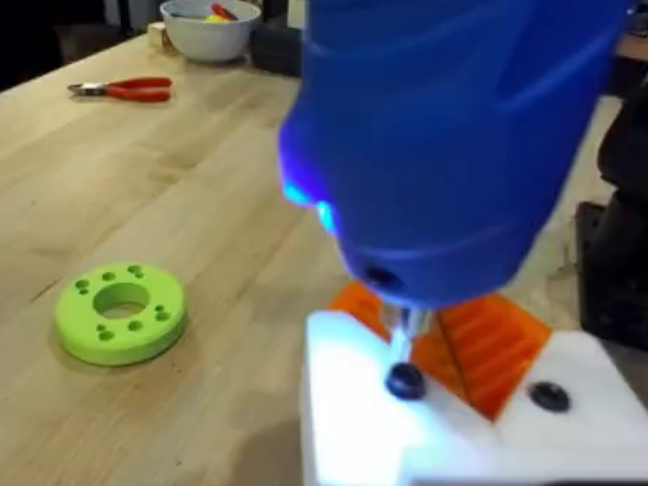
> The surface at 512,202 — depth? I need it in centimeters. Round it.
~10 cm
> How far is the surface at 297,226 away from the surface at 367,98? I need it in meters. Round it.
~0.42 m
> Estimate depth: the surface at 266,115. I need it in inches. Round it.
~28 in
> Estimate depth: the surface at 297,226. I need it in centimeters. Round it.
~51 cm
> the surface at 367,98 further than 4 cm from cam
Yes
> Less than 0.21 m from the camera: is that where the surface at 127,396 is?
No
